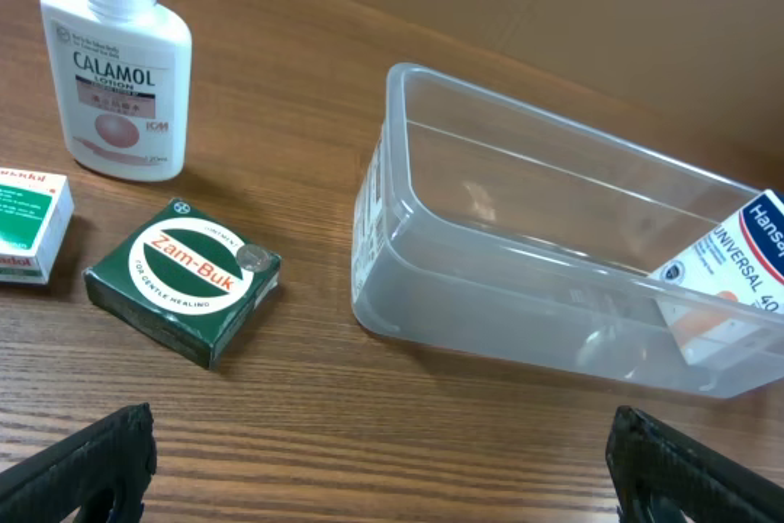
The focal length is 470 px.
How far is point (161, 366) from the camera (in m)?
0.21
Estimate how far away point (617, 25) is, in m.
0.58
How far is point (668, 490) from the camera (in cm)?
7.6
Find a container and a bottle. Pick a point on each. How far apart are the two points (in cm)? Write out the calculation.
Container: pixel (523, 215), depth: about 36.1 cm
Bottle: pixel (119, 41), depth: about 20.7 cm
Offset across the image: about 23.3 cm
Depth offset = 36.1 - 20.7 = 15.4 cm
Straight-line distance = sqrt(offset across the image^2 + depth offset^2) = sqrt(23.3^2 + 15.4^2) = 27.9 cm
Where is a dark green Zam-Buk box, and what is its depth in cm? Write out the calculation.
Position in the image: (185, 281)
Edge pixels: (124, 243), (247, 316)
Size in pixels = sqrt((247 - 124)^2 + (316 - 243)^2) = 143 px
True size: about 6.5 cm
Distance from the camera = focal length * true size / size in pixels = 470 * 6.5 / 143 = 21.4 cm
